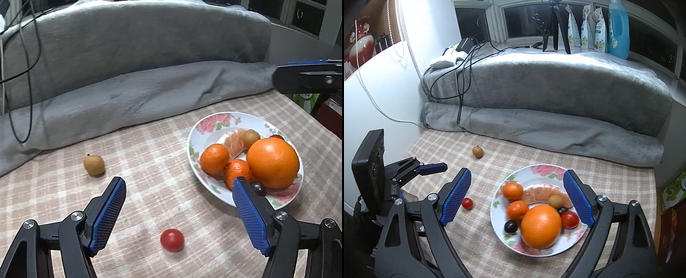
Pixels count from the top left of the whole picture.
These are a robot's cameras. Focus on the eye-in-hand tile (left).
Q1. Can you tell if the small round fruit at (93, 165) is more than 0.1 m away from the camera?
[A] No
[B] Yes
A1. B

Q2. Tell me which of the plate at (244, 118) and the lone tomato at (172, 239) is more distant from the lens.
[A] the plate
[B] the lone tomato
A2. A

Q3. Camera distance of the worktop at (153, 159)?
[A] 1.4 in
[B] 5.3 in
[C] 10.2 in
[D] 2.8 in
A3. C

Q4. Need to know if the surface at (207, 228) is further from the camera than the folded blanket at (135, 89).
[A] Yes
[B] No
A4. B

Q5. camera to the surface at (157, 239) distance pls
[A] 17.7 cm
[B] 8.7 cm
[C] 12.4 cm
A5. A

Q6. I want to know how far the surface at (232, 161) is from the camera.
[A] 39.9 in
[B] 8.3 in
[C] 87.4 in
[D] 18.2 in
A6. B

